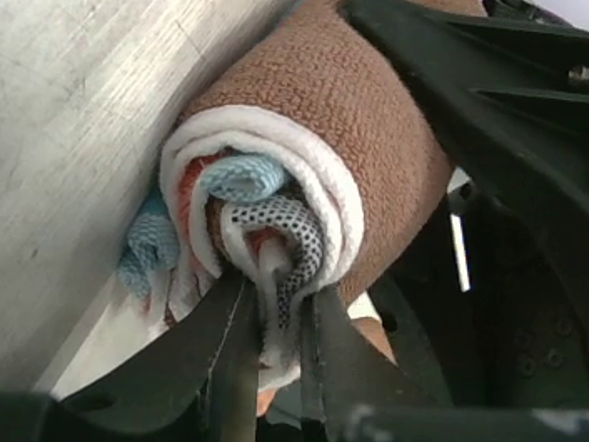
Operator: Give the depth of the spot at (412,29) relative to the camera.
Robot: 166 millimetres
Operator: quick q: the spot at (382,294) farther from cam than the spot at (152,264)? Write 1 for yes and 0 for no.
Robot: 1
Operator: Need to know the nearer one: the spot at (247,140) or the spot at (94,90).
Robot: the spot at (94,90)
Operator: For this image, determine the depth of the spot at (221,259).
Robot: 132 millimetres
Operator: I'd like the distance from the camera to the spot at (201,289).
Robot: 140 millimetres
